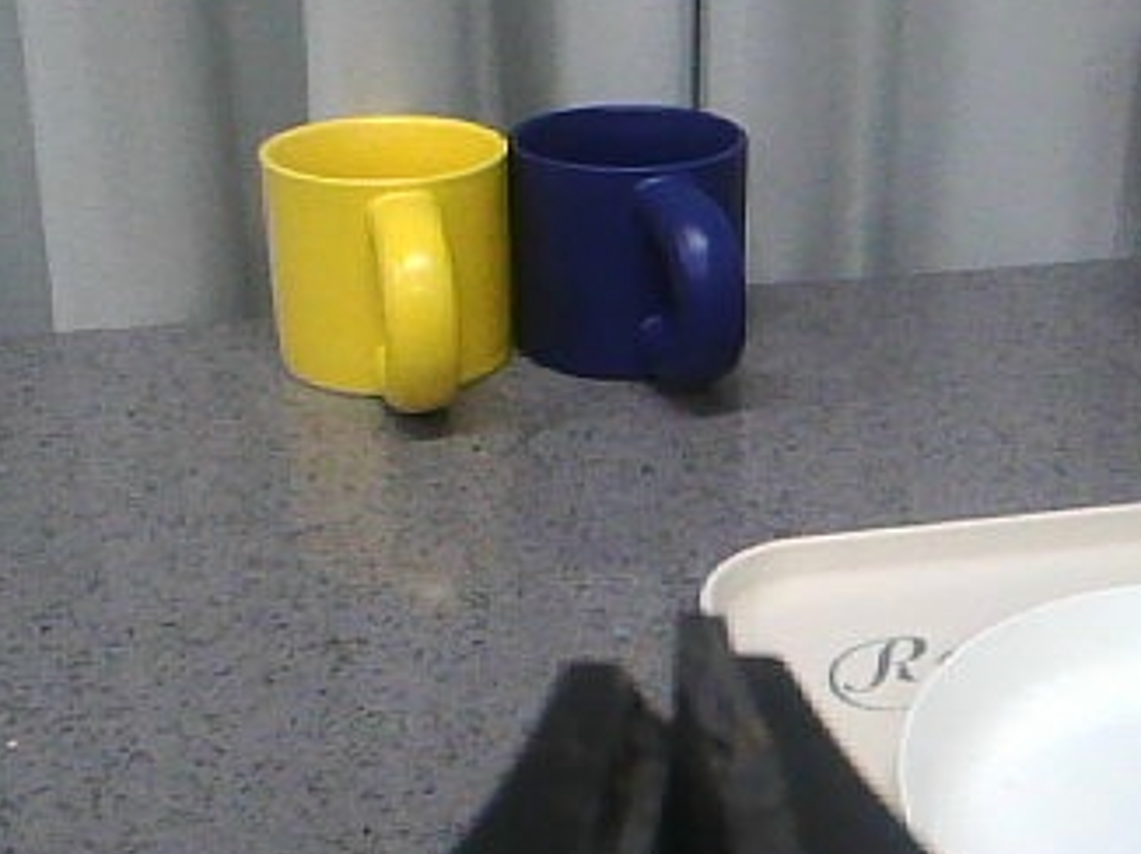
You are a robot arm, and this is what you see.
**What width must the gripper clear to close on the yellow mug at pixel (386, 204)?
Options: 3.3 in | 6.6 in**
3.3 in

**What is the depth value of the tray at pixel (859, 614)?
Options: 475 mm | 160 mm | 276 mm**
475 mm

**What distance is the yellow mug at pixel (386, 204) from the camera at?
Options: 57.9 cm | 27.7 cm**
57.9 cm

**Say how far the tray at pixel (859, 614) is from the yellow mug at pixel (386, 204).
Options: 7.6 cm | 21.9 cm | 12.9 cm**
21.9 cm

